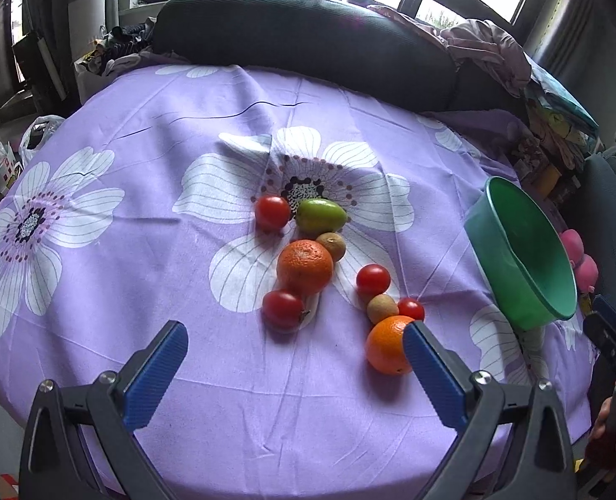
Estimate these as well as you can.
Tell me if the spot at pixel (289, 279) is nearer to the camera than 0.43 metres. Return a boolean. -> true
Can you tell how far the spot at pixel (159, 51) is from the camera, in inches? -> ~15.7 inches
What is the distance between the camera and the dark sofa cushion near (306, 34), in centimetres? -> ~40.9 centimetres
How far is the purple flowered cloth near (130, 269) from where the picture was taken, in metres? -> ~0.154 metres
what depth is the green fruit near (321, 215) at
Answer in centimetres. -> ~21.9 centimetres
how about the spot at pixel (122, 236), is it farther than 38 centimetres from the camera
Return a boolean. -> false
